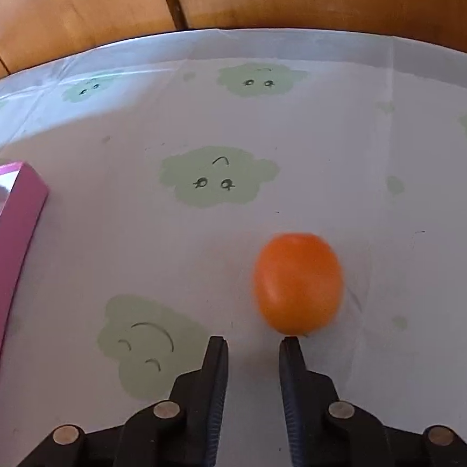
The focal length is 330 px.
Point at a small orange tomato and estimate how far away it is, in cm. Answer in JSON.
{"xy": [297, 282], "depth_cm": 11.4}
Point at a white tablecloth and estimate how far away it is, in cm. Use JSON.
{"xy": [422, 163], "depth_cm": 16.1}
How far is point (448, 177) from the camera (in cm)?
15.4
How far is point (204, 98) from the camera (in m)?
0.212
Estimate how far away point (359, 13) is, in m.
0.233
